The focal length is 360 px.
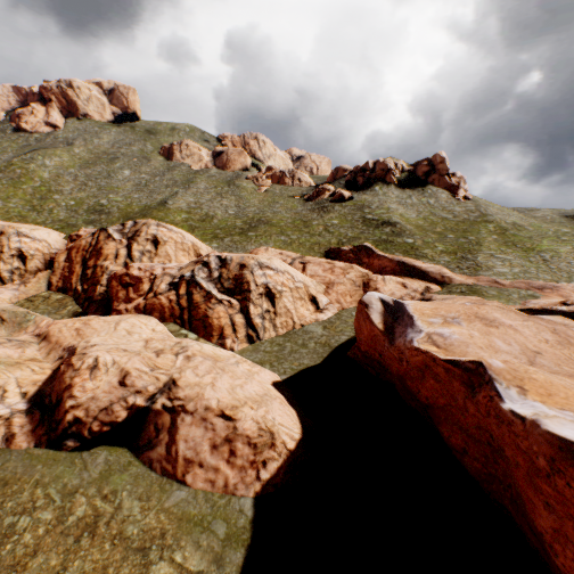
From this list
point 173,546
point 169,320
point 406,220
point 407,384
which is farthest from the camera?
point 406,220

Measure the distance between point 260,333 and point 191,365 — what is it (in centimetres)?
906

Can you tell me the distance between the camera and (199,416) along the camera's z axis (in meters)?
17.8

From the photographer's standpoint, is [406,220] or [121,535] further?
[406,220]

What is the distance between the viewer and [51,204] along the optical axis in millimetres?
68545

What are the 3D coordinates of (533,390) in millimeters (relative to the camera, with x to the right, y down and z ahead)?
(7593, 3194, 11154)

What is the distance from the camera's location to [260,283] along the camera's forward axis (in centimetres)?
3057

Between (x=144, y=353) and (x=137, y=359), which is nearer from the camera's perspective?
(x=137, y=359)

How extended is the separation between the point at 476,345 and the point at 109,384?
1809 cm

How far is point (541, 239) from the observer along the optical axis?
5098 centimetres

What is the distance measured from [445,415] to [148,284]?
25349 mm

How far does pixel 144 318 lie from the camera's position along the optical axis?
2779cm

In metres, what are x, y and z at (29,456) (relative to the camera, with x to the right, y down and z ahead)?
(-12.81, 8.40, 17.41)

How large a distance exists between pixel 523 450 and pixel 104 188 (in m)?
84.7

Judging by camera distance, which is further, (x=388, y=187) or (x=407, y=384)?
(x=388, y=187)

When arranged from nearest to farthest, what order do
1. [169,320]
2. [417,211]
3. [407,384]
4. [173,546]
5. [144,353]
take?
1. [173,546]
2. [407,384]
3. [144,353]
4. [169,320]
5. [417,211]

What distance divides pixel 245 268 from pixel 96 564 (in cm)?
2203

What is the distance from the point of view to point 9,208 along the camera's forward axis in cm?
6273

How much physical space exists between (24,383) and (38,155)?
7828 cm

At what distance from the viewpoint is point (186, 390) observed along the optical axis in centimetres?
1885

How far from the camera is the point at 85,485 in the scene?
631 inches

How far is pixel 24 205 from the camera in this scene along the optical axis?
6557 cm

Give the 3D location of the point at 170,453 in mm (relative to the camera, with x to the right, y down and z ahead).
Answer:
(-5691, 8132, 17174)
